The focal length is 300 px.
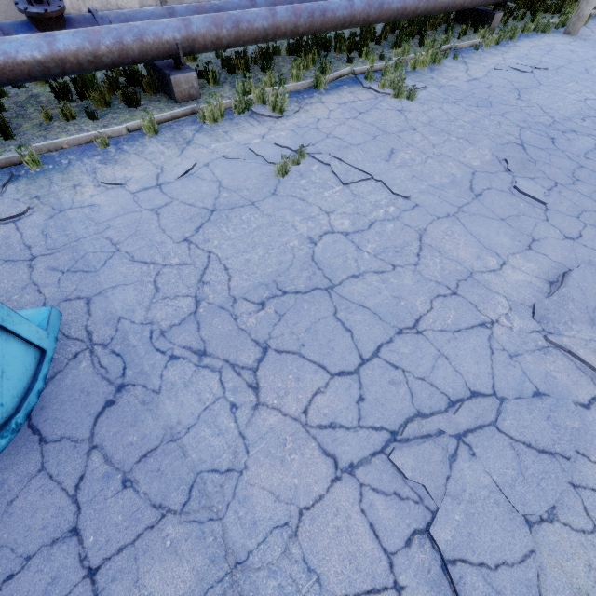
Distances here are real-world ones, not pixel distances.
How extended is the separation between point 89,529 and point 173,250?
2.89 m

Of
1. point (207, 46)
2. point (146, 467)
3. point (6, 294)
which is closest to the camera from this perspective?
point (146, 467)

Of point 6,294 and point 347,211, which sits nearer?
point 6,294

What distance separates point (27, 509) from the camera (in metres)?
2.27

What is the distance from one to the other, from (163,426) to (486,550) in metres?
2.74

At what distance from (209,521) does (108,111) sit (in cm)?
746

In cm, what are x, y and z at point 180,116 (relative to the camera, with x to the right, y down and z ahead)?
(-240, -368, 606)

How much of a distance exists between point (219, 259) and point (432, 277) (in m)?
2.77

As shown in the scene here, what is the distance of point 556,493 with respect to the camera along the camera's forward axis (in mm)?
2451

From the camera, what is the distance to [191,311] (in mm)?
3383

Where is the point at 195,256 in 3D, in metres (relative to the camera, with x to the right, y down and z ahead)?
(-1.34, -0.54, 3.88)

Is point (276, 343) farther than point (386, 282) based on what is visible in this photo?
No

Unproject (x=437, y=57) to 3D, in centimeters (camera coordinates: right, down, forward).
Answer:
(403, -697, 863)

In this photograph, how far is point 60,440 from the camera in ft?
8.40

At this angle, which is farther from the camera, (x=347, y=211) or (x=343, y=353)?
(x=347, y=211)

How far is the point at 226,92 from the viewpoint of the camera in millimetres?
6930

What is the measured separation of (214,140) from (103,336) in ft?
13.9

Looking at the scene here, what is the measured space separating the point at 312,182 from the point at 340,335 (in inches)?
114

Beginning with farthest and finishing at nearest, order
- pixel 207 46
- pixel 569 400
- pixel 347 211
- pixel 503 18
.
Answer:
pixel 503 18, pixel 207 46, pixel 347 211, pixel 569 400

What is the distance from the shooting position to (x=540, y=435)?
2.73m

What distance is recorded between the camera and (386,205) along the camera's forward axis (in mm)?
4707

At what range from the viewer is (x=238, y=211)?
445 centimetres

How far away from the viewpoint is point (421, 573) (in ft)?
7.11
